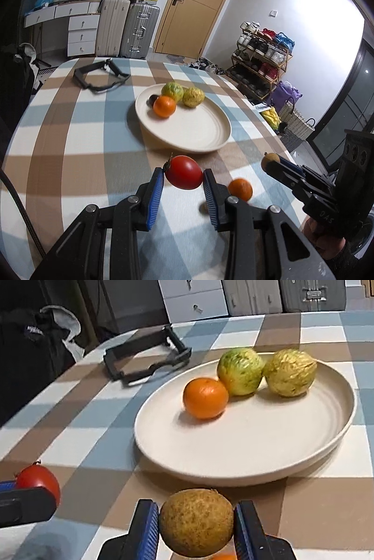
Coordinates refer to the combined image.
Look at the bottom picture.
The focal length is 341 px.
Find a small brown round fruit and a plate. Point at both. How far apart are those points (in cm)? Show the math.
Small brown round fruit: at (197, 523), depth ≈ 11.6 cm
Plate: at (290, 446), depth ≈ 31.4 cm
Offset in the image plane ≈ 9.1 cm
Depth offset = 31.4 − 11.6 = 19.8 cm
Straight-line distance = √(offset in the image plane² + depth offset²) = √(9.1² + 19.8²) = 21.8 cm
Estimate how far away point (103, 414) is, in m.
0.45
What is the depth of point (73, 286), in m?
2.51
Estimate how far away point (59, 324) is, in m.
1.24
